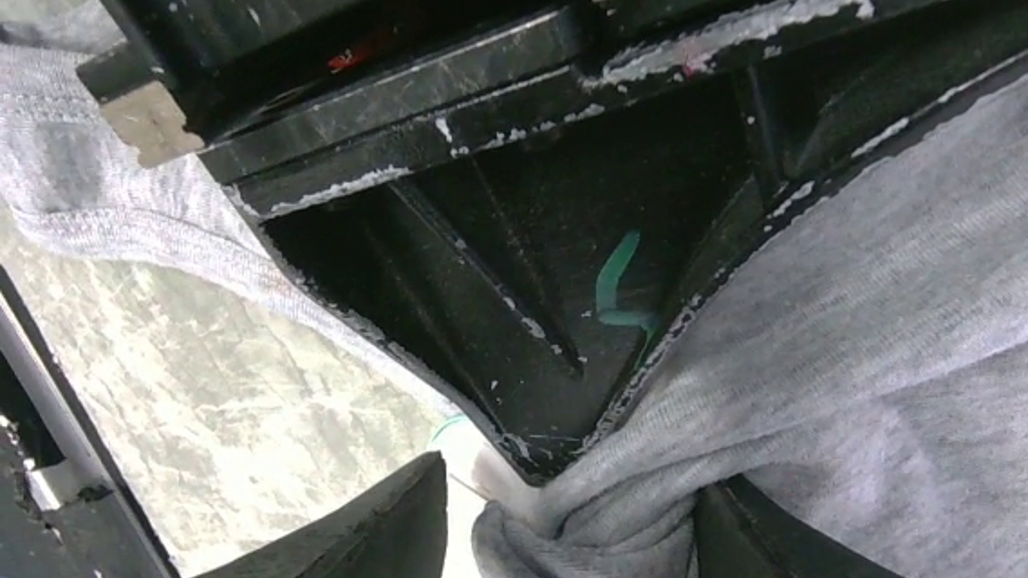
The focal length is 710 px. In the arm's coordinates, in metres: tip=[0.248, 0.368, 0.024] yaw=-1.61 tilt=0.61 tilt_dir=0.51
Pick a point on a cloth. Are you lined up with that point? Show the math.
Cloth: pixel (925, 367)
Going straight down, the gripper lands at: (566, 469)
Error right in the image ≈ 0.064 m
Error up in the image ≈ 0.034 m
Image right, in the arm's axes = (cos(yaw), sin(yaw)) = (cos(-1.61), sin(-1.61)) = (-0.039, -0.999)
Image up, in the arm's axes = (-sin(yaw), cos(yaw)) = (0.999, -0.039)
Move = error right · image right + error up · image up = 0.064 · (-0.039, -0.999) + 0.034 · (0.999, -0.039) = (0.031, -0.065) m
Target = tip + move = (0.248, 0.368) + (0.031, -0.065) = (0.279, 0.303) m
Length of the move = √(0.031² + (-0.065)²) = 0.072 m
Lined up (within 0.02 m)? 0.072 ≥ 0.02, so no
